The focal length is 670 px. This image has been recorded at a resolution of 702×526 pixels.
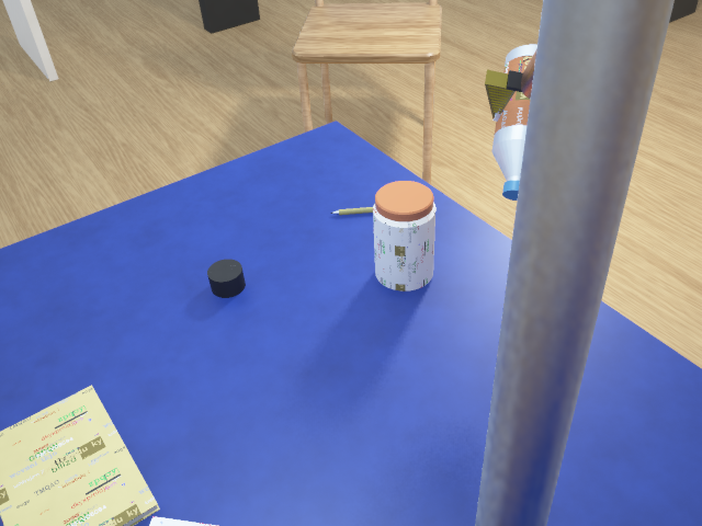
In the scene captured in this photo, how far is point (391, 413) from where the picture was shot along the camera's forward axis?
2.530ft

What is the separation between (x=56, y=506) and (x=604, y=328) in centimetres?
67.2

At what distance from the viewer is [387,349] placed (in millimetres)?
847

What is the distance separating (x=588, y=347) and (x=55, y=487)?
0.615 metres

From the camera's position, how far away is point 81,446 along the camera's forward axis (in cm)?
74.6

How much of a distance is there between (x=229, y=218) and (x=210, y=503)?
1.644 feet

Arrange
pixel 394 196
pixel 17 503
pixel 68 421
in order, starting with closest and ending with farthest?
pixel 17 503 → pixel 68 421 → pixel 394 196

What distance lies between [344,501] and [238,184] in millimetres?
627

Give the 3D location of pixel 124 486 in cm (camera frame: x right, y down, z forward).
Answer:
(-23.9, 23.6, 70.6)

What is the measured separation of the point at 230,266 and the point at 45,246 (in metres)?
0.331

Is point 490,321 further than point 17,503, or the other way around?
point 490,321

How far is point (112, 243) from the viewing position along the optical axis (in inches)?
41.06

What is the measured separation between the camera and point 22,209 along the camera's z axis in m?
2.234

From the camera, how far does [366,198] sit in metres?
1.099

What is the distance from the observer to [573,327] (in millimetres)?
288

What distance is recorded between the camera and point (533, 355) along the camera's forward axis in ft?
0.991

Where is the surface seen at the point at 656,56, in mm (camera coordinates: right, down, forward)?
(103, -70, 225)

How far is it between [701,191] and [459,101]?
96.1 cm

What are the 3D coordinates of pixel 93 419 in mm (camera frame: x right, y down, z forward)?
(-298, 181, 774)

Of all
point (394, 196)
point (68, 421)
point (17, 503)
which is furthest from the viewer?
point (394, 196)

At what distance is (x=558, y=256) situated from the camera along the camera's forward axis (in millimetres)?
267

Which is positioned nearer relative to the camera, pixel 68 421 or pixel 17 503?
pixel 17 503
